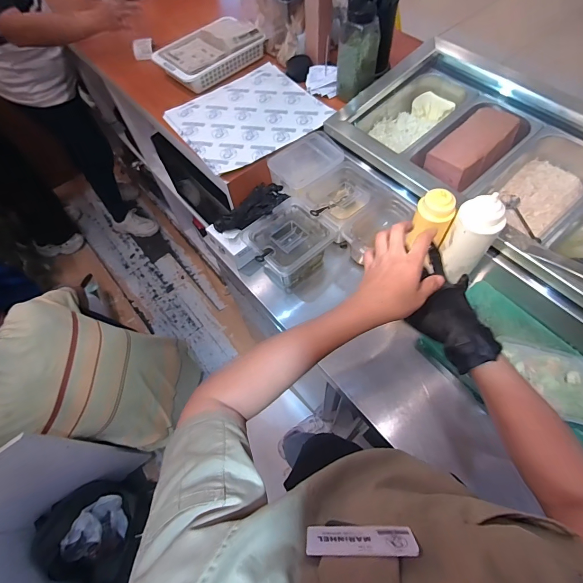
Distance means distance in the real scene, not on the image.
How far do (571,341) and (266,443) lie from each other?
1.096m

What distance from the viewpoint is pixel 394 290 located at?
0.395 metres

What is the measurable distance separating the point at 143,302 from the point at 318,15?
4.695 ft

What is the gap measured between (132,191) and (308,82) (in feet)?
5.090

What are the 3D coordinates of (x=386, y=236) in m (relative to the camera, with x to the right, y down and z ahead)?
(0.123, -0.071, 0.446)

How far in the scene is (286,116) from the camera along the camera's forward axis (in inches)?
36.06

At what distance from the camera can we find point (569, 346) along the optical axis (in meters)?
0.667

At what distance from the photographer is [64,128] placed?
155.0 centimetres

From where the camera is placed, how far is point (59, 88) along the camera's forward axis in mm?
1326

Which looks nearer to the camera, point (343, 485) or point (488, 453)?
point (343, 485)

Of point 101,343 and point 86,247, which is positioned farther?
point 86,247

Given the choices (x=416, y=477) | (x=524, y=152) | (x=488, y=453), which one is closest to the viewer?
(x=416, y=477)

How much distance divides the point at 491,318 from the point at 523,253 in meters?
0.144

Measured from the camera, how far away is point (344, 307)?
1.333ft

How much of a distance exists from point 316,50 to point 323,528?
1.099 meters

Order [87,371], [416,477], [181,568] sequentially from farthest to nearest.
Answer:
[87,371] > [416,477] > [181,568]

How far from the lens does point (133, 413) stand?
1059mm

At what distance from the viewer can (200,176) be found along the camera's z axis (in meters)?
0.971

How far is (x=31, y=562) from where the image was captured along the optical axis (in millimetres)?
940

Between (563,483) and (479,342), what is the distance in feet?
0.519

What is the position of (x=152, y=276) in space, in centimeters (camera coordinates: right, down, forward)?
(-74.3, -8.0, 183.9)

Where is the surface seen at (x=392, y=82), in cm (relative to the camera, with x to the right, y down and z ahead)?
(27.5, -57.1, 93.8)

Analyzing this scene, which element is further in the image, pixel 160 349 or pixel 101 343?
pixel 160 349
